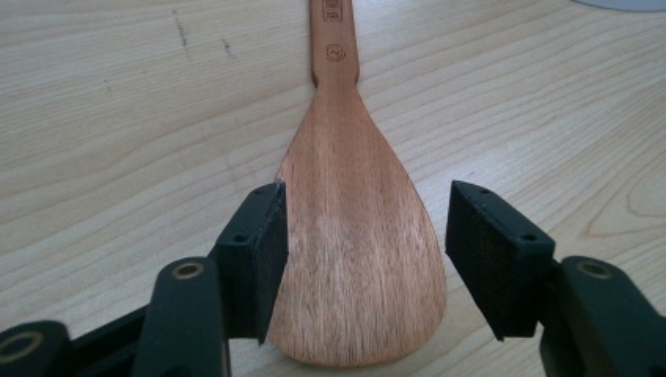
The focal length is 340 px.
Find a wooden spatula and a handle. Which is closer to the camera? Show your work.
Wooden spatula: pixel (358, 305), depth ≈ 12.9 cm
Handle: pixel (332, 16), depth ≈ 19.0 cm
Depths: 12.9 < 19.0
Answer: wooden spatula
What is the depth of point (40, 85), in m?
0.171
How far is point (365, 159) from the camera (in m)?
0.156
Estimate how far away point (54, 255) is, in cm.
13.9
